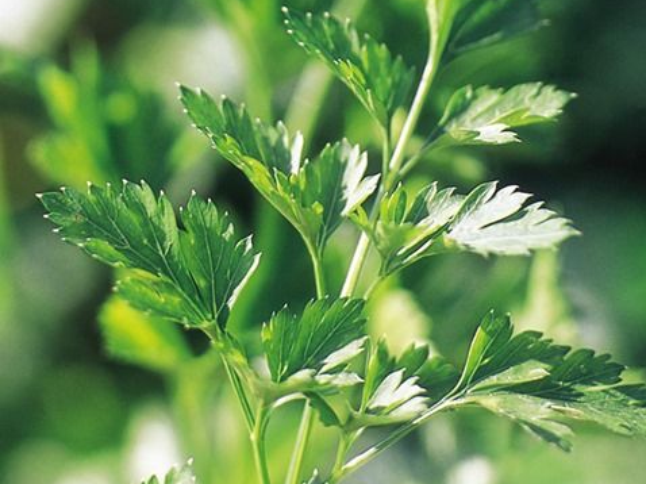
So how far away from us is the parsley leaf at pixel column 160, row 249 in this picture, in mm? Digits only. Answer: 281
